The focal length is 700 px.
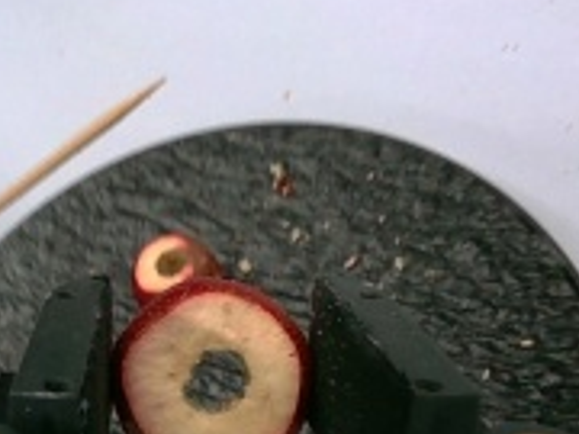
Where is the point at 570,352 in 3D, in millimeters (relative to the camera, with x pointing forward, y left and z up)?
(184, -67, -33)

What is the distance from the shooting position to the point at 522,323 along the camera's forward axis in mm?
194

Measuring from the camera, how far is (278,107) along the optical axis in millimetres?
299

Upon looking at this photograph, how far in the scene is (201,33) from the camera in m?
0.347

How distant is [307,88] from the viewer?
0.302 meters

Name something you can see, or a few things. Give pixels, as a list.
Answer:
- cored fruit slice (213, 380)

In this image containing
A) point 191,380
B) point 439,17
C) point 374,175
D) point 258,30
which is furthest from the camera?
point 258,30

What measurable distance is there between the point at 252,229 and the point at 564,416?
0.360ft

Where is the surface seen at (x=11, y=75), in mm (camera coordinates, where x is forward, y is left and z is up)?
(367, 151, 78)

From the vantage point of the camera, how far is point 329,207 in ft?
0.779

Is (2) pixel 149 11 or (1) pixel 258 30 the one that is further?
(2) pixel 149 11

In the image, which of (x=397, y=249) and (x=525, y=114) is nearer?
(x=397, y=249)

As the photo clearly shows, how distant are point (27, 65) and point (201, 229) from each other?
189 millimetres

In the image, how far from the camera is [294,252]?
232 mm

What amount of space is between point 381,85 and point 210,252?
0.111 metres

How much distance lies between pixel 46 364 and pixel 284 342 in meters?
0.036

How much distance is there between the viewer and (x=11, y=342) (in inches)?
9.01

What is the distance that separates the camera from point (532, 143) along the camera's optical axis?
257 mm
